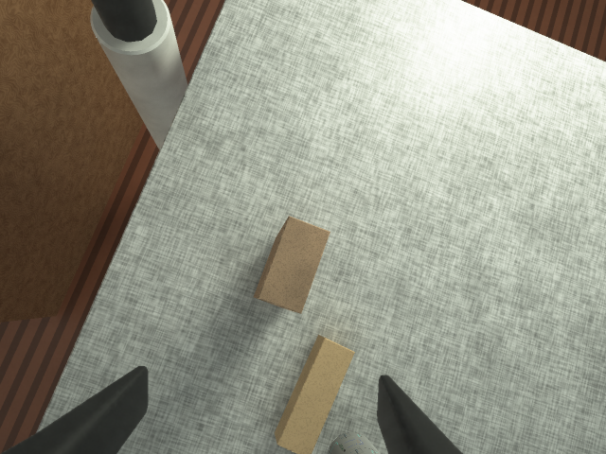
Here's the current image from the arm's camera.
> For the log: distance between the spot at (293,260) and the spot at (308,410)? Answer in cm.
18.4 centimeters
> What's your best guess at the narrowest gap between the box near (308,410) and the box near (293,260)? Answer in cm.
4.9 centimeters
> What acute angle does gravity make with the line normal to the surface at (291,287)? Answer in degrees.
0 degrees
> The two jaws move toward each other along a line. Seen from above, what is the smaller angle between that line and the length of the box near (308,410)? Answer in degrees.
67 degrees
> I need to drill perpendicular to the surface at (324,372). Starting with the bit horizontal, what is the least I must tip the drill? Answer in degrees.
90 degrees
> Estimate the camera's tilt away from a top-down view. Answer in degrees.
12 degrees
